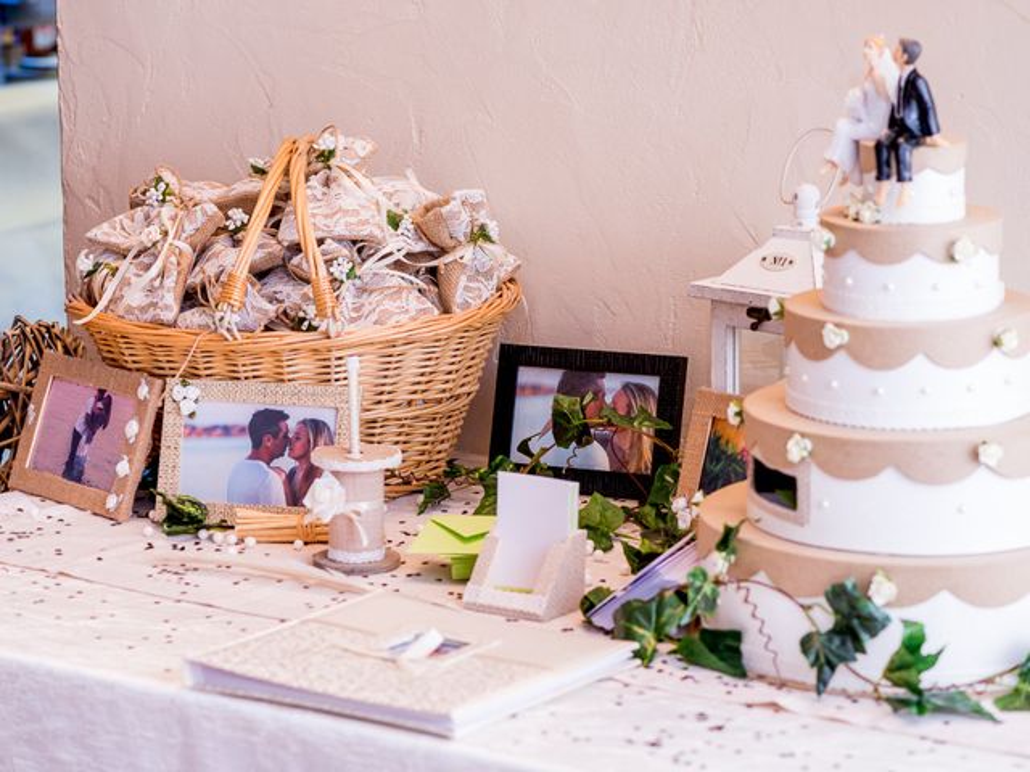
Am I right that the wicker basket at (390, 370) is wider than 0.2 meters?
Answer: yes
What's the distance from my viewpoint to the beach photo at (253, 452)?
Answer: 2.34 meters
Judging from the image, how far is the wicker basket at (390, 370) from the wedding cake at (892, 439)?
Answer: 0.61 meters
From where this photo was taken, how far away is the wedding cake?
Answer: 1.88 meters
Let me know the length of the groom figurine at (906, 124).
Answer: 0.12 meters
